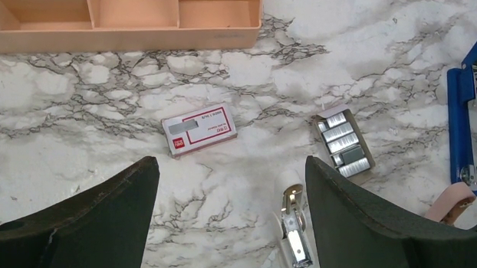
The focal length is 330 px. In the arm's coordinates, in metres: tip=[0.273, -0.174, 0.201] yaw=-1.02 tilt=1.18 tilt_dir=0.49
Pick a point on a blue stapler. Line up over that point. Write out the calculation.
Blue stapler: pixel (472, 155)
Going straight down, the gripper lands at: (209, 198)
Error right in the image ≈ 0.282 m
Error up in the image ≈ 0.045 m
Image right, in the arm's axes = (cos(yaw), sin(yaw)) = (cos(-1.02), sin(-1.02)) = (0.523, -0.852)
Image up, in the arm's axes = (-sin(yaw), cos(yaw)) = (0.852, 0.523)
Move = error right · image right + error up · image up = 0.282 · (0.523, -0.852) + 0.045 · (0.852, 0.523) = (0.186, -0.217) m
New position = tip + move = (0.273, -0.174) + (0.186, -0.217) = (0.459, -0.391) m
Distance to move = √(0.186² + (-0.217)²) = 0.286 m
Lined up already (within 0.02 m)? 0.286 ≥ 0.02, so no
